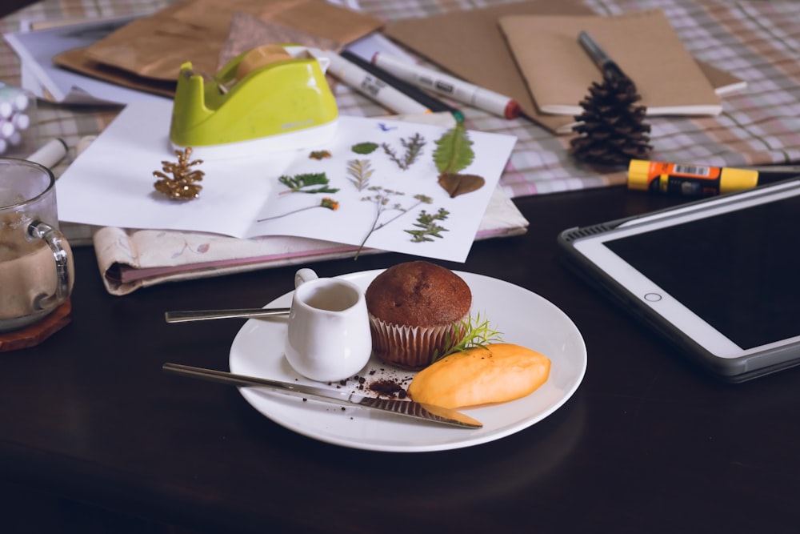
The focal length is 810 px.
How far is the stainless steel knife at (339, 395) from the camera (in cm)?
58.8
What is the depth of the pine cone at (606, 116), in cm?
99.0
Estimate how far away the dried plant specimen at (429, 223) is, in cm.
83.3
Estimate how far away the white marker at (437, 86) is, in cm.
118.4
